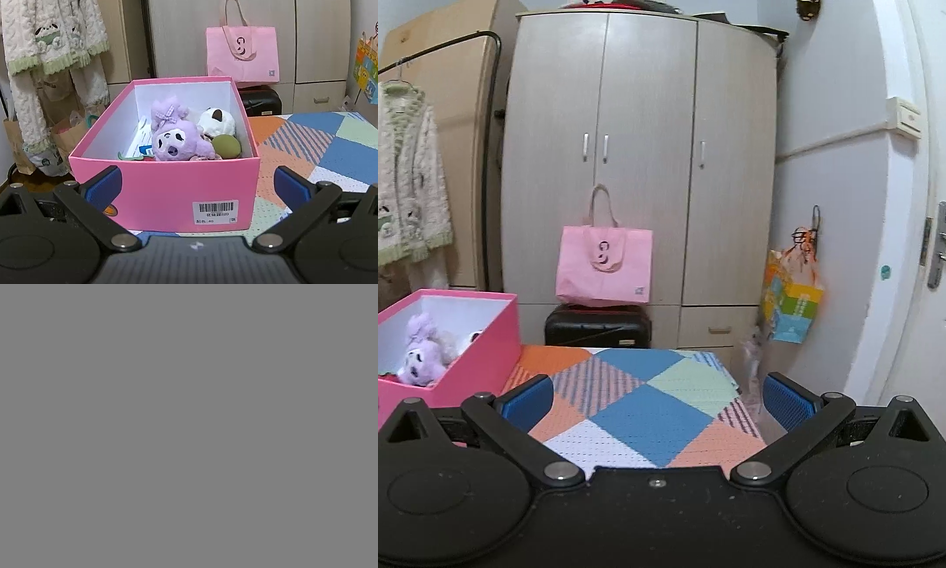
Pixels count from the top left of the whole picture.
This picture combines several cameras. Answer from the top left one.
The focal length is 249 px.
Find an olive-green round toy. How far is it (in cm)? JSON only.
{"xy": [226, 147], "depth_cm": 36.4}
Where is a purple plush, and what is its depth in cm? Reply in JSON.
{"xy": [174, 143], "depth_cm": 34.1}
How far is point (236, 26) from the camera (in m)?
1.093
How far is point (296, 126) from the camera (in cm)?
50.6
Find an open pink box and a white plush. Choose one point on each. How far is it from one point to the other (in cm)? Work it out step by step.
Open pink box: pixel (164, 188), depth ~ 24.2 cm
White plush: pixel (217, 121), depth ~ 40.2 cm
Gap across the image ~ 9.1 cm
Depth gap = 40.2 - 24.2 = 16.0 cm
Straight-line distance = sqrt(gap across the image**2 + depth gap**2) = sqrt(9.1**2 + 16.0**2) = 18.4 cm
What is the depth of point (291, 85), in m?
1.212
